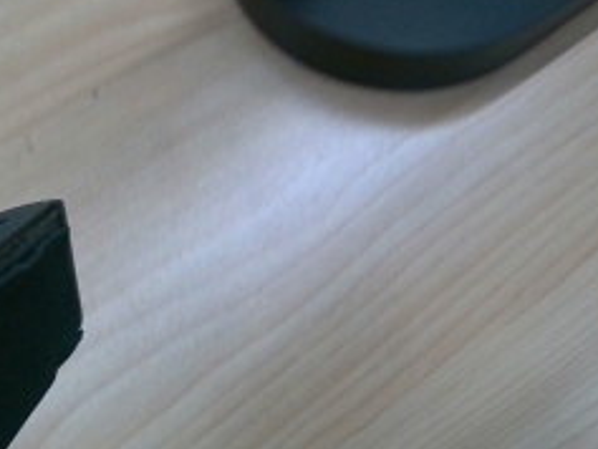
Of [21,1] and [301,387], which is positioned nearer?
[301,387]

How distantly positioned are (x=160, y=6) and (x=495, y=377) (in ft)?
0.640

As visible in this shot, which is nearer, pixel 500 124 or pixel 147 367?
pixel 147 367

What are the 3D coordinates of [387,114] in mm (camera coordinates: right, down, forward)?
(35, -43, 214)

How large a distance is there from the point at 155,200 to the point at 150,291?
0.112 ft

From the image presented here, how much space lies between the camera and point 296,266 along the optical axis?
0.199 meters

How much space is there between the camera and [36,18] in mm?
227

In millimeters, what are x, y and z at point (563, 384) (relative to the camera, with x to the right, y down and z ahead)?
(92, 56, 187)

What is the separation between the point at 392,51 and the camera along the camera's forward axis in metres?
0.196

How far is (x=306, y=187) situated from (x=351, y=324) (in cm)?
5.3

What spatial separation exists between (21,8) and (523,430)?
0.253 meters

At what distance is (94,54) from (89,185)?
2.20 inches

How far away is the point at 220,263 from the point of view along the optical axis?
20.0 cm

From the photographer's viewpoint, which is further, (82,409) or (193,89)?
(193,89)

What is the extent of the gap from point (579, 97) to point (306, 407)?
0.160 meters

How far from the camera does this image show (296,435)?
0.605 feet

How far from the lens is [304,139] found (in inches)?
8.34

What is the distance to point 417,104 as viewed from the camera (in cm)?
21.5

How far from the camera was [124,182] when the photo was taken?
20.9 cm

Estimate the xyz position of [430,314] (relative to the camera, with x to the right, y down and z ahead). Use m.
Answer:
(0.047, 0.032, 0.194)

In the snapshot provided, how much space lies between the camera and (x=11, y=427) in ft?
0.243
